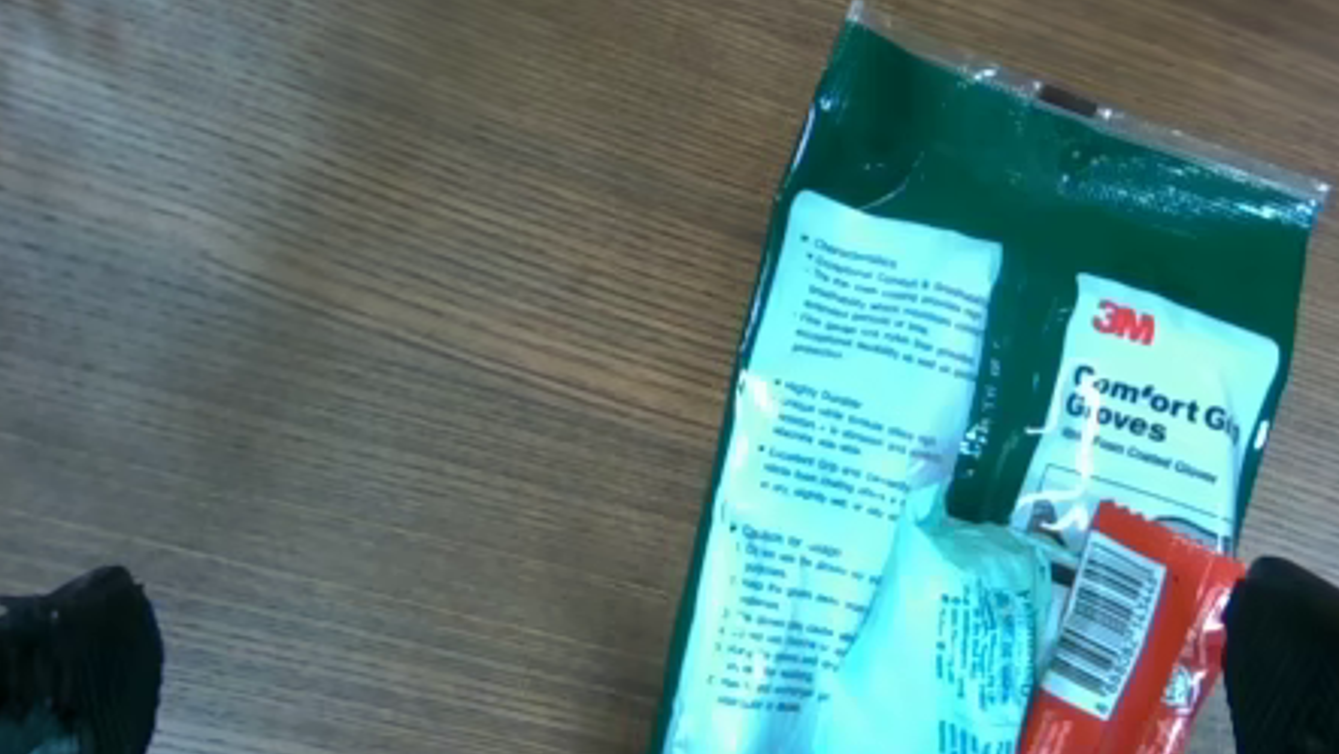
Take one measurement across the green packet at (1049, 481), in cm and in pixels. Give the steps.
Actual size ≈ 12.8 cm
Edges: (729, 403), (1238, 527)
Size in the image = √((1238 - 729)² + (527 - 403)²) = 524 px
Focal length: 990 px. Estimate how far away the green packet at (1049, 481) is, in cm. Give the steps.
Distance from the camera = focal length · actual size / size in the image = 990 · 12.8 / 524 = 24.2 cm
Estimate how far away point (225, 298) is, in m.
0.218
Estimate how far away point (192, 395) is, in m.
0.215
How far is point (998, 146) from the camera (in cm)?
23.7
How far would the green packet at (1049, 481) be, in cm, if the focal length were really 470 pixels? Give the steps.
Distance from the camera = focal length · actual size / size in the image = 470 · 12.8 / 524 = 11.5 cm
